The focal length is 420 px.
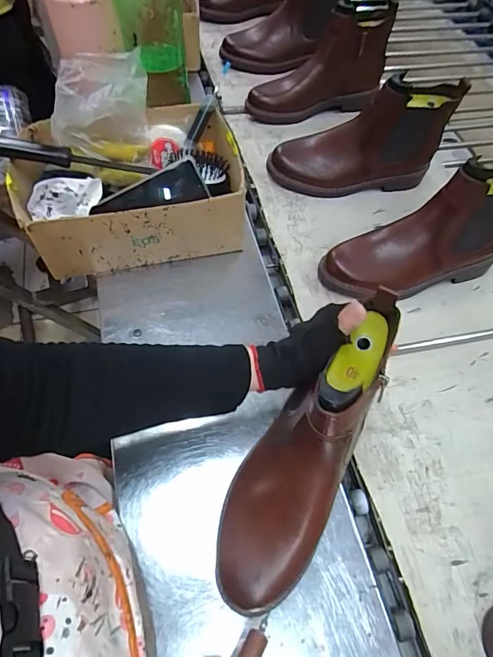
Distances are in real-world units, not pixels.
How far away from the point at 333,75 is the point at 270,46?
0.599 feet

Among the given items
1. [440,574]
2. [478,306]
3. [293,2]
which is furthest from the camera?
[293,2]

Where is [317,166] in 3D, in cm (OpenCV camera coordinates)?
(11.4, -26.1, 67.8)

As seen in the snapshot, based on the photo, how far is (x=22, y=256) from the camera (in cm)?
151.0

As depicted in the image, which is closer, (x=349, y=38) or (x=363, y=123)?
(x=363, y=123)

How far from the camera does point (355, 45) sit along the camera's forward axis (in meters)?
0.729

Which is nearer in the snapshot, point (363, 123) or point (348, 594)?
point (348, 594)

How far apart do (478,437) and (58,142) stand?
65.0 centimetres

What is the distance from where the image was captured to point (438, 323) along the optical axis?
595mm

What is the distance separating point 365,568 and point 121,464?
26.8cm

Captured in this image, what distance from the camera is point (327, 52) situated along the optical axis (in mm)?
738

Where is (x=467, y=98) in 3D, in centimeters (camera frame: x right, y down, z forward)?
(45.9, -47.9, 87.5)

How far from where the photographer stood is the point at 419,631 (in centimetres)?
41.0

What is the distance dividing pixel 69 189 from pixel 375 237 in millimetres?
415

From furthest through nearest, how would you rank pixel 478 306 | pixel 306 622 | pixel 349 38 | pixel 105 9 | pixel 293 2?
pixel 293 2, pixel 349 38, pixel 478 306, pixel 105 9, pixel 306 622

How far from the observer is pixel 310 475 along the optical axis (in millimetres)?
358

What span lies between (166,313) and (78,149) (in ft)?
0.805

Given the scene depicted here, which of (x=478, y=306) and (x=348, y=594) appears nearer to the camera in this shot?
(x=348, y=594)

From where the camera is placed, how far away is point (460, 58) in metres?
0.978

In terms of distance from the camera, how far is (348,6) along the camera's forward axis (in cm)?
70.3

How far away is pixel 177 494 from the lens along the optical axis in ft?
2.021

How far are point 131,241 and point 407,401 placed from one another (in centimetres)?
40.2

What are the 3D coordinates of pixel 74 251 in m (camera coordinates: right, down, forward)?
(-0.214, -0.096, 0.524)
